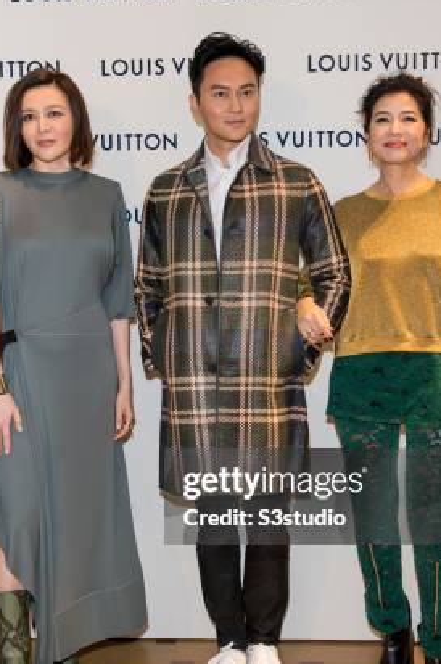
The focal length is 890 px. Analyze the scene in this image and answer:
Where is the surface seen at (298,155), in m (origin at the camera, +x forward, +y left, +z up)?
(3.00, -0.26, 0.59)

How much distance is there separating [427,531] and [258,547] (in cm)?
51

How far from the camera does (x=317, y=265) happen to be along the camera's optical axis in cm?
252

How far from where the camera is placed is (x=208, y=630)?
314 cm

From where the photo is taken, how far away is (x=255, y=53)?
2.56m

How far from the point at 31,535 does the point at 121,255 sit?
2.79 feet

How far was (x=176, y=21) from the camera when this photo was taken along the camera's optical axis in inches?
116

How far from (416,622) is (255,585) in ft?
2.35

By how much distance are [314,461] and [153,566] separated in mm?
679

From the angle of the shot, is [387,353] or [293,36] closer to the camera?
[387,353]

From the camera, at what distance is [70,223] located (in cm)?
251

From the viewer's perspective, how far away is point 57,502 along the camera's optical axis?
249 cm

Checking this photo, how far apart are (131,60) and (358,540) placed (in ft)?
5.63

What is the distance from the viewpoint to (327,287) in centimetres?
248

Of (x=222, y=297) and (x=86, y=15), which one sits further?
(x=86, y=15)

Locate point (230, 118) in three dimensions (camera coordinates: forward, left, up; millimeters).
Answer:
(2502, -30, 599)

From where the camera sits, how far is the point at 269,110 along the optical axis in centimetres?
299

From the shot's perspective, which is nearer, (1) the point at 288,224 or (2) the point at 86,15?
(1) the point at 288,224

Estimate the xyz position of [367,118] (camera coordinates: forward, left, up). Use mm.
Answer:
(2577, -428, 619)

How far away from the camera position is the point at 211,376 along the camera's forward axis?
8.27 ft

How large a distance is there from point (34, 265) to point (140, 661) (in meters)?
1.39
